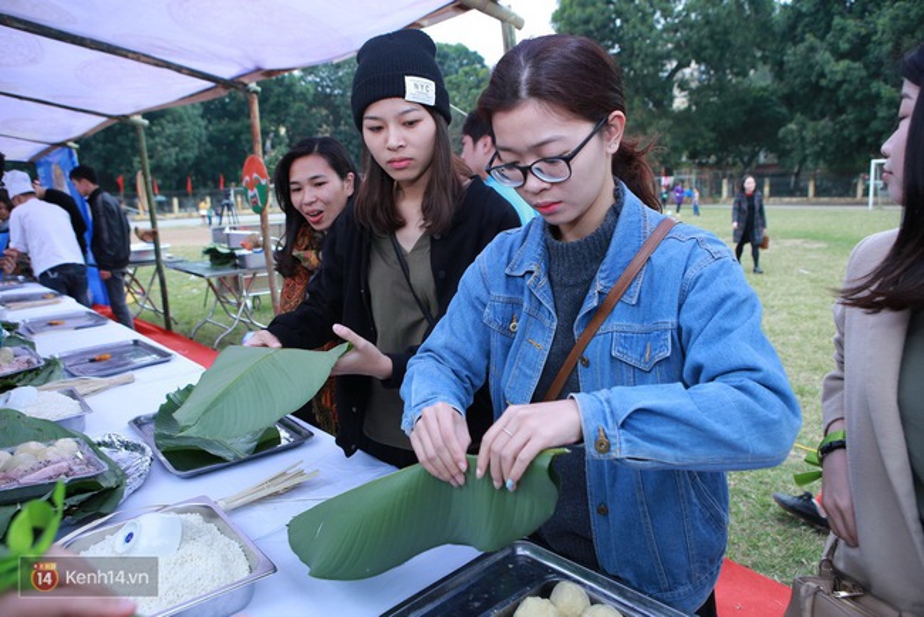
Question: Which is the closer of the two, the spot at pixel (665, 425) or the black beanie hat seen at (398, 73)?
Answer: the spot at pixel (665, 425)

Question: Looking at this photo, what's the depth of the metal tray seen at (283, 427)?
Answer: 153.3 cm

Question: From where this photo was taken, how far away is the black-rimmed glasses seen at (539, 167)?
Answer: 106.6 cm

Question: depth from camera for the spot at pixel (553, 118)
Answer: 105.1 cm

Question: Guess how far the spot at pixel (704, 333) is from the lens.
Answer: 100.2 cm

